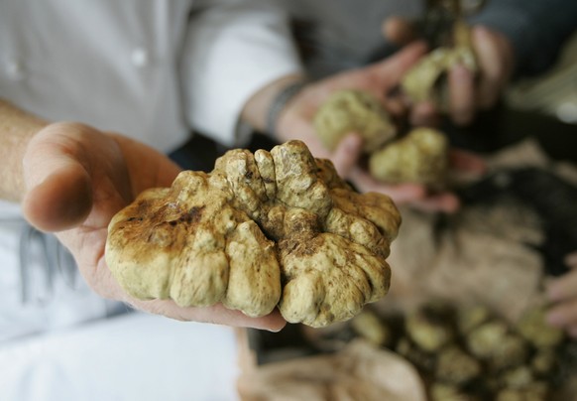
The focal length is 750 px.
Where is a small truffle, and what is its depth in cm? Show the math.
Location: (353, 119)
Edge pixels: (315, 114), (394, 125)
Size in the image = √((394 − 315)² + (125 − 114)²) = 80 px
Real size ≈ 5.5 cm
Depth = focal length × real size ÷ size in the image = 750 × 5.5 ÷ 80 = 51.6 cm
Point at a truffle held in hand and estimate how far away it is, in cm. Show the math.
Location: (257, 238)
Edge pixels: (108, 238), (392, 240)
Size in the image = √((392 − 108)² + (240 − 238)²) = 284 px
Real size ≈ 12.8 cm
Depth = focal length × real size ÷ size in the image = 750 × 12.8 ÷ 284 = 33.8 cm
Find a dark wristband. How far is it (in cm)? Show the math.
Location: (281, 104)
Edge pixels: (267, 134), (298, 80)
Size in the image = √((298 − 267)² + (134 − 80)²) = 62 px
Real size ≈ 4.8 cm
Depth = focal length × real size ÷ size in the image = 750 × 4.8 ÷ 62 = 58.1 cm
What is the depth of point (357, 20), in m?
0.675
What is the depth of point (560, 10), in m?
0.647
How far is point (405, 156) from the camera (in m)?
0.516
